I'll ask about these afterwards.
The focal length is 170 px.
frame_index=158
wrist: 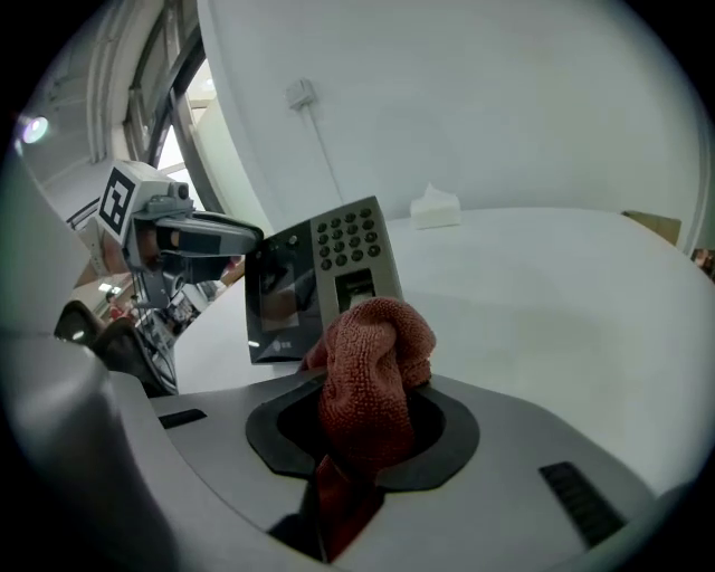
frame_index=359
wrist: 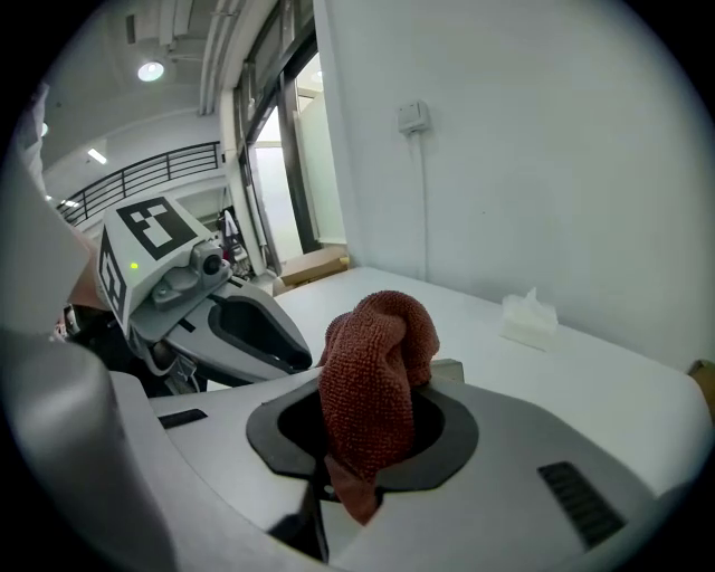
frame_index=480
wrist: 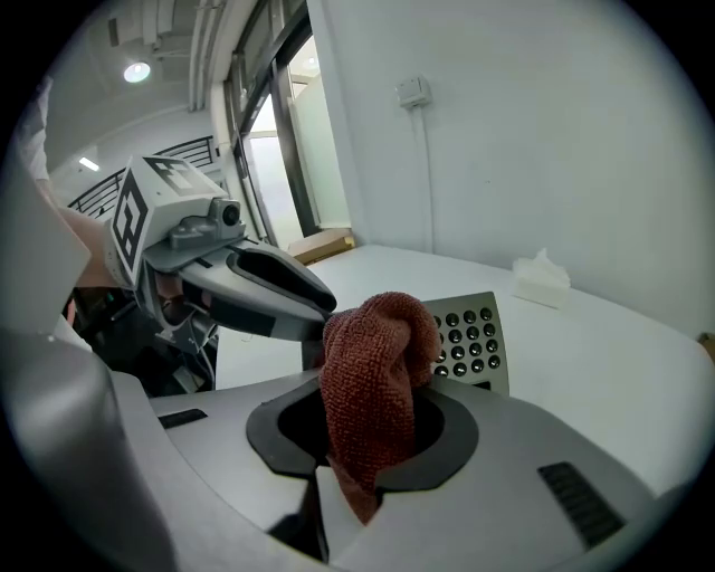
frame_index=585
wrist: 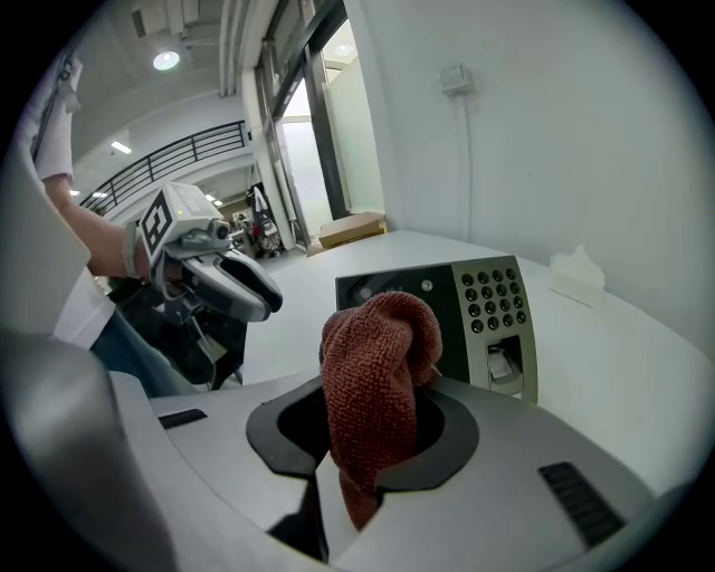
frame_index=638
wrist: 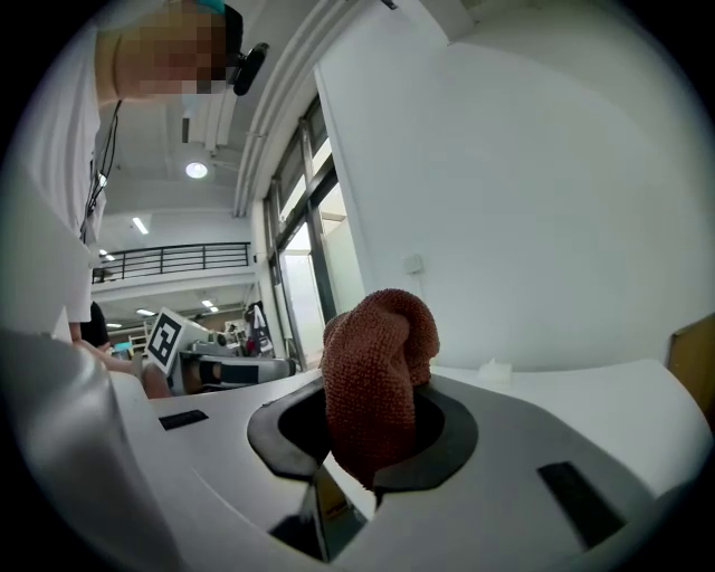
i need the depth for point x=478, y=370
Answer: About 60.2 centimeters
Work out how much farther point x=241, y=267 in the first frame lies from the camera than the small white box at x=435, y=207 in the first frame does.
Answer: About 29.1 centimeters
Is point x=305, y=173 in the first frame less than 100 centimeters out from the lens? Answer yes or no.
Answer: Yes
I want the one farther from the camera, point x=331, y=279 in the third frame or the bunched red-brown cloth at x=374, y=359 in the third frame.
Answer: Point x=331, y=279 in the third frame
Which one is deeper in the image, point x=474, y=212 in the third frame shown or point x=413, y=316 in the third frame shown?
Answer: Point x=474, y=212 in the third frame shown
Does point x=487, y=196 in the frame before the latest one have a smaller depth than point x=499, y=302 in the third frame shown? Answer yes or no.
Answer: No
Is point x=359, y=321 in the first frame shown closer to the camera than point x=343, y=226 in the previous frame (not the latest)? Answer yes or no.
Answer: Yes
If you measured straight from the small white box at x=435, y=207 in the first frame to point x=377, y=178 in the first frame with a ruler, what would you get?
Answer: About 27.1 centimeters
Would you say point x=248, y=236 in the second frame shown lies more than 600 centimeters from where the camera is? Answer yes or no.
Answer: No
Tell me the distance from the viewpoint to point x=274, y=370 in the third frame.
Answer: About 23.3 centimeters
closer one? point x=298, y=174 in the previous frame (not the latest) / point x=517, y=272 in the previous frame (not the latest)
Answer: Point x=517, y=272 in the previous frame (not the latest)
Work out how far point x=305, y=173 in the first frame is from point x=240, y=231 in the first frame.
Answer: About 54.0 centimeters
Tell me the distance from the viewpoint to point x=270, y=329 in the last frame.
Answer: About 351.8 centimeters
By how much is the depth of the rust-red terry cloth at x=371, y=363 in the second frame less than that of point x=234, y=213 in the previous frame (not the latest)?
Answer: 364.9 centimeters
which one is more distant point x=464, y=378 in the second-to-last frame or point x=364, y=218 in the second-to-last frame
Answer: Point x=364, y=218 in the second-to-last frame
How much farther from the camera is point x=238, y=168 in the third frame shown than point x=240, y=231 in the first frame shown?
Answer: 240.2 centimeters
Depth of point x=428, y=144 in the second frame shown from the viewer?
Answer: About 38.1 centimeters
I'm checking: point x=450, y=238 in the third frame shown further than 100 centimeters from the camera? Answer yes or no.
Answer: No
